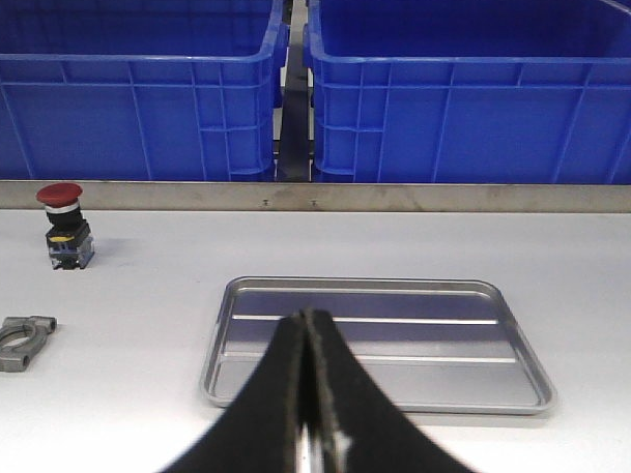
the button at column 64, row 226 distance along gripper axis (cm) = 34.2
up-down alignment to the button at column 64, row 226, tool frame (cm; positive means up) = -10.8
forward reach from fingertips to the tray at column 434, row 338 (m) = 0.241
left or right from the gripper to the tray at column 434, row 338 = right
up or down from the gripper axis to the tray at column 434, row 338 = down
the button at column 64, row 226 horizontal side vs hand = left
